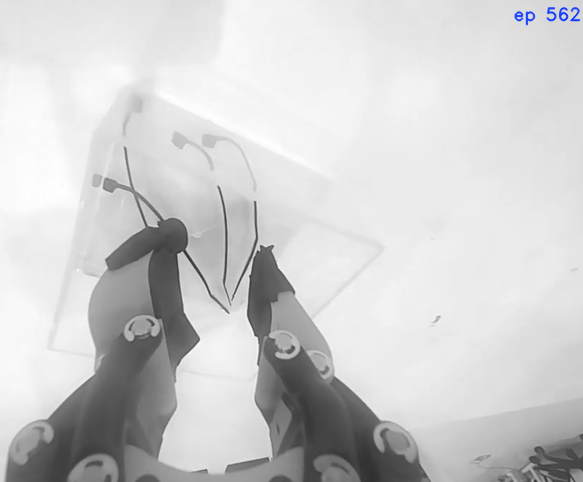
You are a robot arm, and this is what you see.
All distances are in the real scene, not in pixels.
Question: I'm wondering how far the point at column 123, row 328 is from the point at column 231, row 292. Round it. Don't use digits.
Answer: nine centimetres

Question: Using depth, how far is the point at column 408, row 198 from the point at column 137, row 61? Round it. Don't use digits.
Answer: thirteen centimetres

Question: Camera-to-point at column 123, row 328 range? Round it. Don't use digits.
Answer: eight centimetres

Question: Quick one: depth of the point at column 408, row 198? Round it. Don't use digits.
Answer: sixteen centimetres

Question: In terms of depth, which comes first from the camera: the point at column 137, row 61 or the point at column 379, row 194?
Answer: the point at column 137, row 61

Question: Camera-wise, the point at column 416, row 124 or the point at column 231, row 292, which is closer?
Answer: the point at column 416, row 124

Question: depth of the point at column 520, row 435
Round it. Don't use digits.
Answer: three hundred seven centimetres

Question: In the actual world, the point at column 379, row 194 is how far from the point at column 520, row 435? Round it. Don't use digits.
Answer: three hundred eighty-two centimetres

